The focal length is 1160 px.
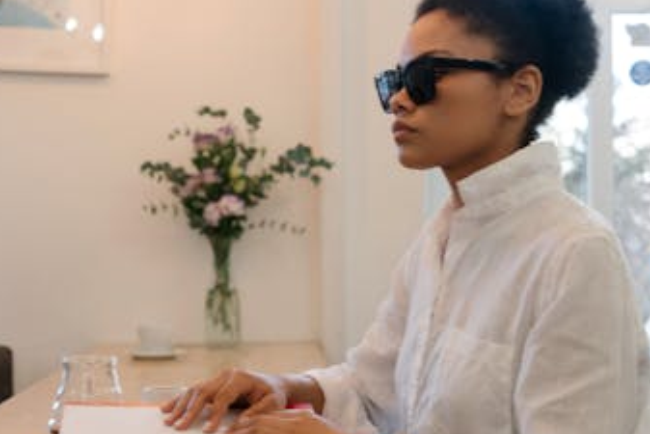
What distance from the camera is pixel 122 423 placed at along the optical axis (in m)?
1.34

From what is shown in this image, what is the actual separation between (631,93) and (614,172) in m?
0.24

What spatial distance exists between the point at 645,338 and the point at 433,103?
0.38 metres

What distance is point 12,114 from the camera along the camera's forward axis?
10.6 ft

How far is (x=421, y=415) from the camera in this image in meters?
1.36

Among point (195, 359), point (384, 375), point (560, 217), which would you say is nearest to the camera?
point (560, 217)

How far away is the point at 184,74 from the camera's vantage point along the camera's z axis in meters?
3.27

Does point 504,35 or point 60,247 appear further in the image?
point 60,247

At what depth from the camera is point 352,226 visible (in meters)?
3.07

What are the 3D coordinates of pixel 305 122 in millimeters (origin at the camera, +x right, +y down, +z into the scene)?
(-54, -268, 3305)

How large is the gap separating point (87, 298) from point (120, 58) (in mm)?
672

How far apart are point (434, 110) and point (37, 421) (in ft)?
2.58

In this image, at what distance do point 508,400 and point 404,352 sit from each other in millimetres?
271

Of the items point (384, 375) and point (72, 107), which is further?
point (72, 107)

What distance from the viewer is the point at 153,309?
3.25 m

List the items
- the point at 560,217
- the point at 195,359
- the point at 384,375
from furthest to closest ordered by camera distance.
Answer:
the point at 195,359
the point at 384,375
the point at 560,217

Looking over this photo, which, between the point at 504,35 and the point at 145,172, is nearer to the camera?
the point at 504,35

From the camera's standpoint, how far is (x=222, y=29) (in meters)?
3.29

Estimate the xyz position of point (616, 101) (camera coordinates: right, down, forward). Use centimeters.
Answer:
(86, -34, 341)

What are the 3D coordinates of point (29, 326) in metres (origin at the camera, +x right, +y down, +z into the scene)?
(-0.81, 0.30, 3.21)

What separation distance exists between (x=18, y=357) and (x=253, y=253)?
2.32 ft

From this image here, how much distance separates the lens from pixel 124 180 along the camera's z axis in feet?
10.7

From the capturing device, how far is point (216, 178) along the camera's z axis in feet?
10.1
